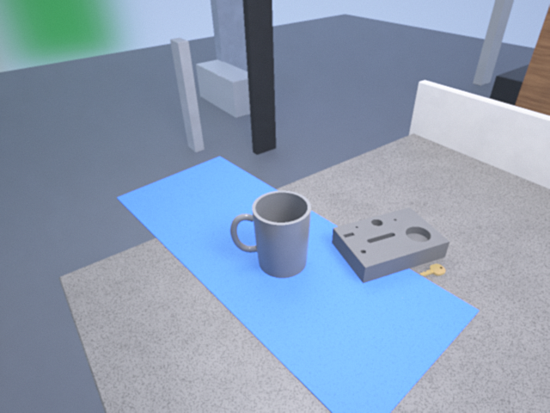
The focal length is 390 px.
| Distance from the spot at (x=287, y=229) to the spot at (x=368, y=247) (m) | 0.133m |
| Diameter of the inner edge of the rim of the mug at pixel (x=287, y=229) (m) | 0.070m |
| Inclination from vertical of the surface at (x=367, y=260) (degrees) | 89° |
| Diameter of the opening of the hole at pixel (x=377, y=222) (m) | 0.017m |
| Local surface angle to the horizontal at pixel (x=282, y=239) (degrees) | 88° |
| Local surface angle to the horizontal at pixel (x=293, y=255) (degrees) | 87° |
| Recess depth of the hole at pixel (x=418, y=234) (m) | 0.013m |
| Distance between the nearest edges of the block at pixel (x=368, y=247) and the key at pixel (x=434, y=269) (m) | 0.008m |
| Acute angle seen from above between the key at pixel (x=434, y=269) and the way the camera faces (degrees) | 72° |
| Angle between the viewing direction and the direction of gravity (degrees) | 55° |
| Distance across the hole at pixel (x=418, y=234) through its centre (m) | 0.036m |
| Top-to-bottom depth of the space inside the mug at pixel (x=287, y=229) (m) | 0.093m |
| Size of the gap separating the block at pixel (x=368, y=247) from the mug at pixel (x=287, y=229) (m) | 0.048m |
